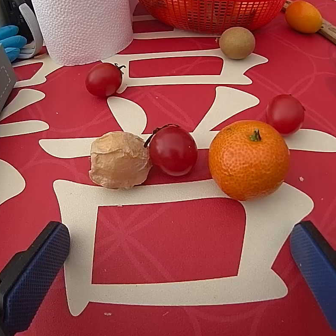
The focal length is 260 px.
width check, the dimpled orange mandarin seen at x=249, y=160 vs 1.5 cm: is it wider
Yes.
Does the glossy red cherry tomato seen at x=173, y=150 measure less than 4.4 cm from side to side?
Yes.
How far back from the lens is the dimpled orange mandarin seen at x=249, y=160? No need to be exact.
10 cm.
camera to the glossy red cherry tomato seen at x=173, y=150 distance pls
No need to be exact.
12 cm.
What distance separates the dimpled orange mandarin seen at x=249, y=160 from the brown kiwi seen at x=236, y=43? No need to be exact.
11 cm.
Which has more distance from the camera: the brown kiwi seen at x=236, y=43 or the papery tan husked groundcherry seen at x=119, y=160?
The brown kiwi.
